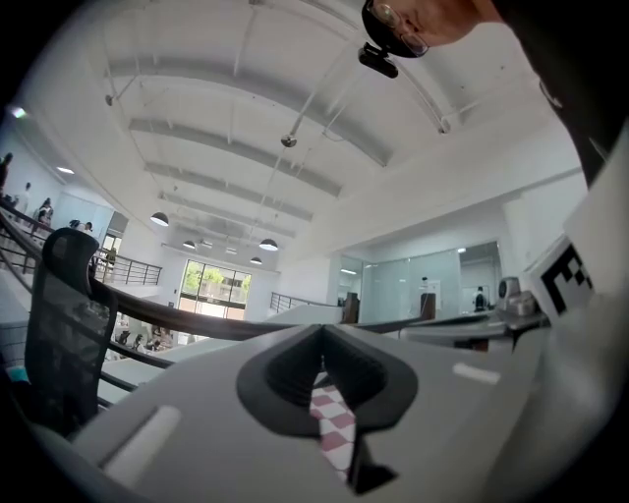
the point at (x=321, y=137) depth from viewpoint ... 2.22 meters
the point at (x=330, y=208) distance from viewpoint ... 4.01 meters
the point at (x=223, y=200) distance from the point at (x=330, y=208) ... 3.33 meters
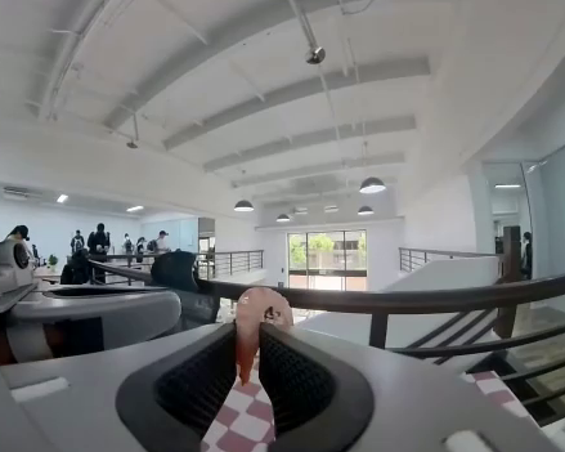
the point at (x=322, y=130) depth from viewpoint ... 4.17 meters
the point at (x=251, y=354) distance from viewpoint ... 0.10 meters
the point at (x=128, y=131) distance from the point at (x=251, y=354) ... 4.61 meters
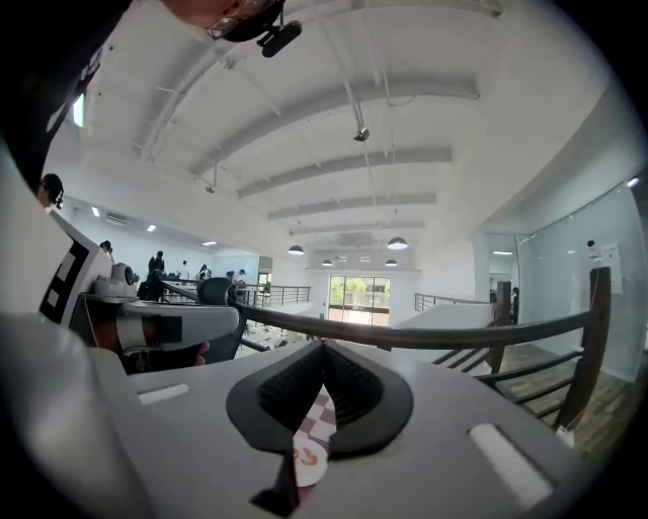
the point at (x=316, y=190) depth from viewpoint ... 3.93 meters
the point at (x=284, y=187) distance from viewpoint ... 3.78 meters
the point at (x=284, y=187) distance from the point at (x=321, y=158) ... 1.34 meters
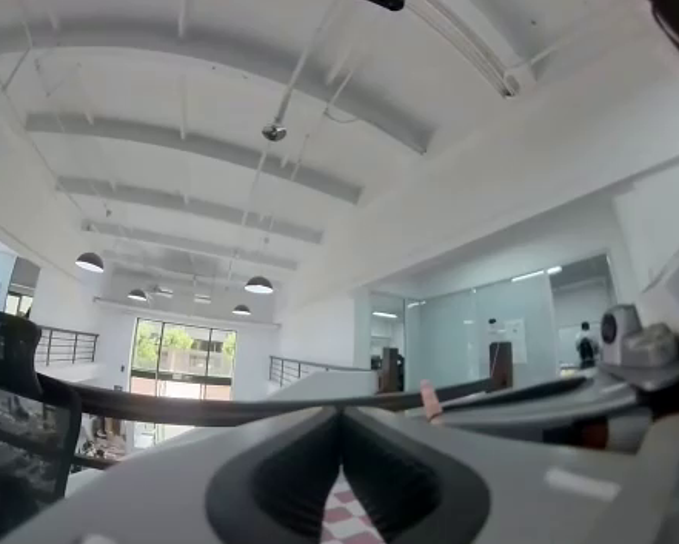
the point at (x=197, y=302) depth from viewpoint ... 5.37 meters
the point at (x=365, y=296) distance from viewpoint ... 4.07 meters
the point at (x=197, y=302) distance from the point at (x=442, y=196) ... 5.83 meters
